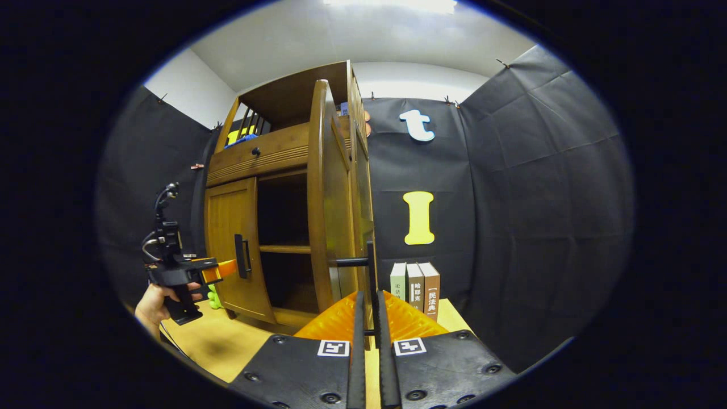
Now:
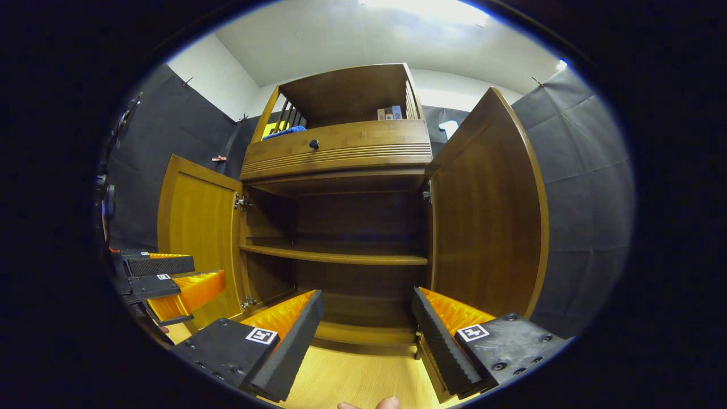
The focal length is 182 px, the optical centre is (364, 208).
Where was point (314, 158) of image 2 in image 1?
[257, 163]
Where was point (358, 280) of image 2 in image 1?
hidden
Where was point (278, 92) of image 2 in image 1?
[238, 102]
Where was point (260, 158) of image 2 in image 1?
[219, 166]
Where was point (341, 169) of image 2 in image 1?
[276, 171]
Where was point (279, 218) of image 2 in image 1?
hidden
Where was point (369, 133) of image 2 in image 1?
[298, 135]
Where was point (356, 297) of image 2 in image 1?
hidden
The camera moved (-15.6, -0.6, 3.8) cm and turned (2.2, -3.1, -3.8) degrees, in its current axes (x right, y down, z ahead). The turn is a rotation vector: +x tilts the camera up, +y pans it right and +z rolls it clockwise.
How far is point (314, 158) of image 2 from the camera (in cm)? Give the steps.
Same point in image 1: (257, 163)
Lens distortion: too large to triangulate
Depth by eye ≈ 44.7 cm
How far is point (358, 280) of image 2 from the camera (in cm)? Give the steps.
Same point in image 1: hidden, so can't triangulate
Depth by eye ≈ 75.9 cm
